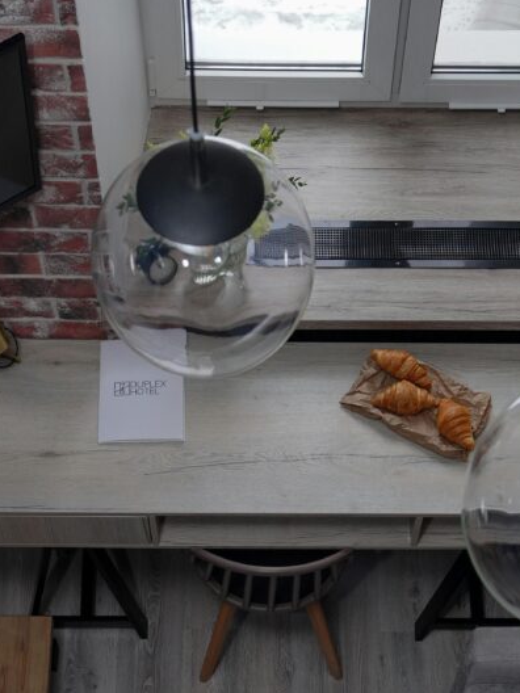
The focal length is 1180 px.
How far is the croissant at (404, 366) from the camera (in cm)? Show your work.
Edges: (370, 358), (431, 378)
Physical span ≈ 16.9 cm
Span in the image = √((431 − 370)² + (378 − 358)²) = 64 px
Depth = focal length × physical span / span in the image = 1180 × 16.9 / 64 = 311.6 cm
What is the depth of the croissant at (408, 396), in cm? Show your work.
Edges: (377, 392), (436, 407)
Physical span ≈ 15.7 cm
Span in the image = √((436 − 377)² + (407 − 392)²) = 61 px
Depth = focal length × physical span / span in the image = 1180 × 15.7 / 61 = 303.7 cm
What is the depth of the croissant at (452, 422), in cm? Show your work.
Edges: (452, 399), (456, 447)
Physical span ≈ 12.1 cm
Span in the image = √((456 − 452)² + (447 − 399)²) = 48 px
Depth = focal length × physical span / span in the image = 1180 × 12.1 / 48 = 297.5 cm
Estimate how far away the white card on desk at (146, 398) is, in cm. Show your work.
Edges: (115, 339), (115, 444)
Physical span ≈ 27.6 cm
Span in the image = 444 − 339 = 105 px
Depth = focal length × physical span / span in the image = 1180 × 27.6 / 105 = 310.2 cm
